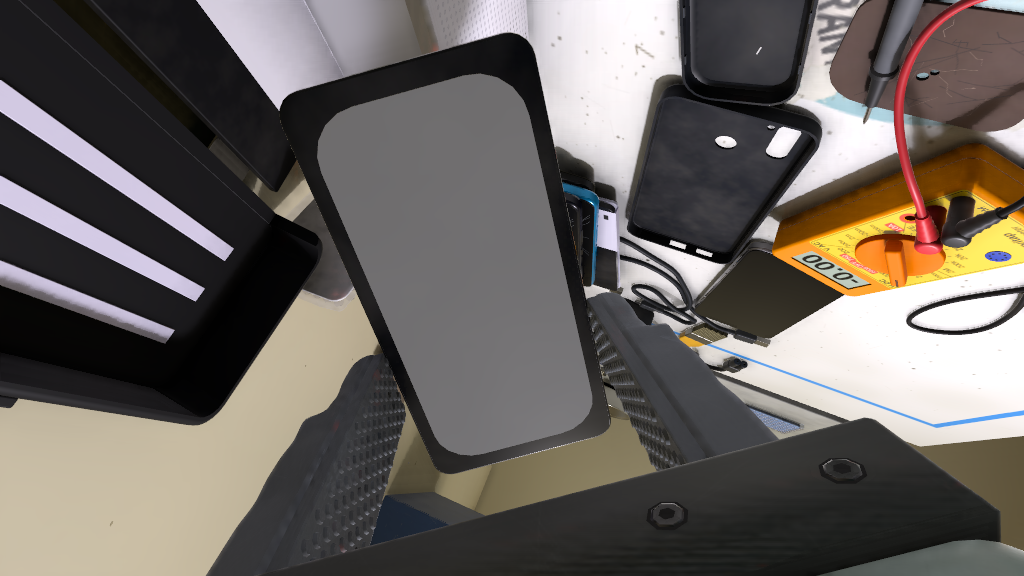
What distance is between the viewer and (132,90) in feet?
0.688

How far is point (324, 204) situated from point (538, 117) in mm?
63

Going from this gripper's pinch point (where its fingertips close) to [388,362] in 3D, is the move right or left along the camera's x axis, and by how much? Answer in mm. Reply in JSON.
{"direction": "left", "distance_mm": 34}

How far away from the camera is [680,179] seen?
34.8cm

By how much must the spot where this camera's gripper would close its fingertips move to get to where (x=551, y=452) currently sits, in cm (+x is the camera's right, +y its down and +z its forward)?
(14.0, 53.4, 169.0)

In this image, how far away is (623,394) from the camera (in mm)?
144

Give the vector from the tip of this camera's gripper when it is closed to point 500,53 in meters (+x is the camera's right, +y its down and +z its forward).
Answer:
(0.003, -0.082, -0.044)

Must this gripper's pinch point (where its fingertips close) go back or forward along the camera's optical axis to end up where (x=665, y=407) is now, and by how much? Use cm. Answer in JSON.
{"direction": "back", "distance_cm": 7.8}

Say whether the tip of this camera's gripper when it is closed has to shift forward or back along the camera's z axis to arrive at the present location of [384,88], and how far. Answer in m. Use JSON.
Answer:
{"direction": "back", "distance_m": 0.043}

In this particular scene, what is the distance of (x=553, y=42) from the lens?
0.285 meters

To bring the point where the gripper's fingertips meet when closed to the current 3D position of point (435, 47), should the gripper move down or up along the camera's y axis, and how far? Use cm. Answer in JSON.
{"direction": "up", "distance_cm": 10.8}

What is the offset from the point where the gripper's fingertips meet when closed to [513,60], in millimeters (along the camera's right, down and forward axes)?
(6, -81, -43)

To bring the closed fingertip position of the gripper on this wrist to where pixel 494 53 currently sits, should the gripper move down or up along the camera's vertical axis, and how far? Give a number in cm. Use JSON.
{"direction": "up", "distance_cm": 8.2}

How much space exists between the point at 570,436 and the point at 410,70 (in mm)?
136

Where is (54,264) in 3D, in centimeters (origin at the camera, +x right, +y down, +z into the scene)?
(-17.5, -0.9, 21.2)

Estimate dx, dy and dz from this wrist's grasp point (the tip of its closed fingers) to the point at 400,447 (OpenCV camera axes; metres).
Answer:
(-0.155, 0.206, 0.612)

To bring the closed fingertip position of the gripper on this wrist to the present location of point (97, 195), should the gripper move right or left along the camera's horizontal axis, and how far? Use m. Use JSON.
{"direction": "left", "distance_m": 0.155}

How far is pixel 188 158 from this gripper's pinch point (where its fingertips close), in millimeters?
171

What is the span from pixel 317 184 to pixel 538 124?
0.062 m

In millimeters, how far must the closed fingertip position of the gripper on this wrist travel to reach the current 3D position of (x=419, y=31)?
114
